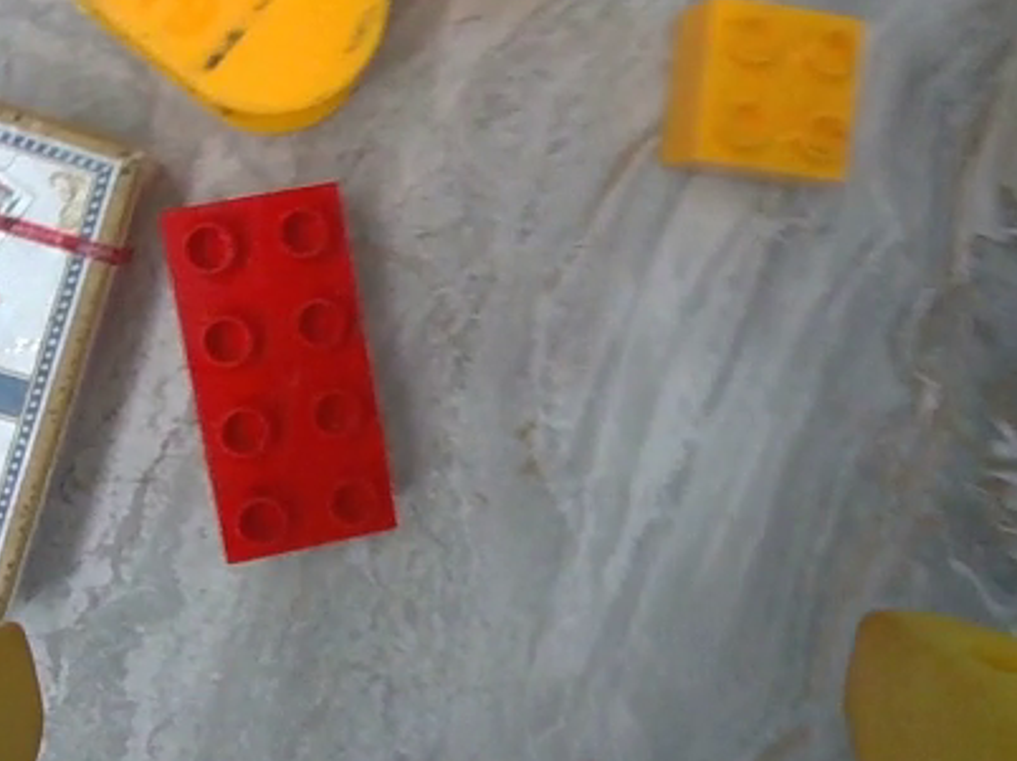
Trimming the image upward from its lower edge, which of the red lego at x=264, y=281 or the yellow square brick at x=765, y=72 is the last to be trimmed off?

the yellow square brick

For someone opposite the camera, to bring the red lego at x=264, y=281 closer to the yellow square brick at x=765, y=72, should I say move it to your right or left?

left

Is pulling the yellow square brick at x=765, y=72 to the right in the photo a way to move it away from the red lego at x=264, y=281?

yes

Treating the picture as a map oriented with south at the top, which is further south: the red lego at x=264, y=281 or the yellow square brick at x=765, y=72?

the yellow square brick

